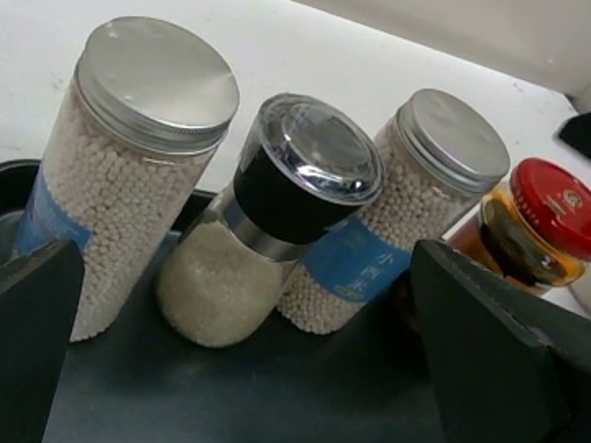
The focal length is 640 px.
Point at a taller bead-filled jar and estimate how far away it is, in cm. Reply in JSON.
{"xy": [137, 150], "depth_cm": 21.6}
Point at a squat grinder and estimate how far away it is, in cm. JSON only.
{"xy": [283, 199], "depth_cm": 26.2}
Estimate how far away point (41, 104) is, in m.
0.40
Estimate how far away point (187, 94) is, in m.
0.22
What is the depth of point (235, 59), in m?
0.53
